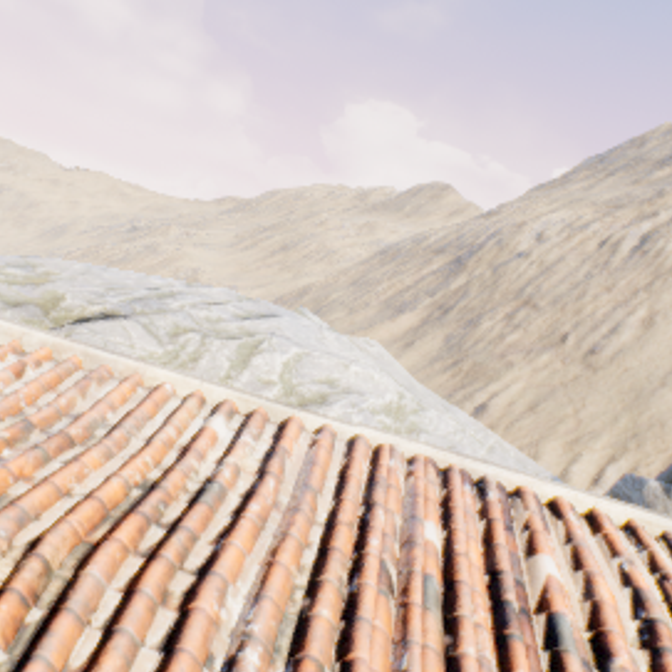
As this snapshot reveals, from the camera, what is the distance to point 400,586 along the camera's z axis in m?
3.30

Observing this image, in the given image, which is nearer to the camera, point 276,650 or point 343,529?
point 276,650

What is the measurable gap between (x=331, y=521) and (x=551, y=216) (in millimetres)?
60843

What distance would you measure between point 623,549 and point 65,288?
1420 cm

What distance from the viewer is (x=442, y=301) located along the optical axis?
53.7 m

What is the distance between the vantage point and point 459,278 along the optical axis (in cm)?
5626

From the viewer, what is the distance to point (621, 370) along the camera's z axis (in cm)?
3916

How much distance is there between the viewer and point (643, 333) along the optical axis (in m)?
41.7

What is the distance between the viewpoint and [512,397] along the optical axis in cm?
3917

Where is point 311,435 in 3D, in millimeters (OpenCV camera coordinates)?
(-151, 516, 4410)

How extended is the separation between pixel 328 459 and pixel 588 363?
1519 inches

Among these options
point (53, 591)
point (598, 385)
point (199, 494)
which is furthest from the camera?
point (598, 385)

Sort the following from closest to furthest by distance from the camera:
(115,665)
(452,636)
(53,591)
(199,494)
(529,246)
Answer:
(115,665)
(53,591)
(452,636)
(199,494)
(529,246)

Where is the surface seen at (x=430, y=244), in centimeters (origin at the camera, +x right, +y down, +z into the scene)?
(810, -841, 7051)

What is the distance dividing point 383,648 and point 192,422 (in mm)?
1711

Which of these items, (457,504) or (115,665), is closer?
(115,665)

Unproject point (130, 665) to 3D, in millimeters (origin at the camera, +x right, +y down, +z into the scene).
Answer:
(-637, 988, 2506)

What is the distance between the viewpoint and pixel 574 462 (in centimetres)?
3315

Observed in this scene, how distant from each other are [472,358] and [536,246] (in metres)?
14.6

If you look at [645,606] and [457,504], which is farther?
[457,504]

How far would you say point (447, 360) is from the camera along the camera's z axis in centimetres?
4511

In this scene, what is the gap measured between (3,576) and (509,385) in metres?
38.5

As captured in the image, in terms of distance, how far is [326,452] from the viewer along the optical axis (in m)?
4.17
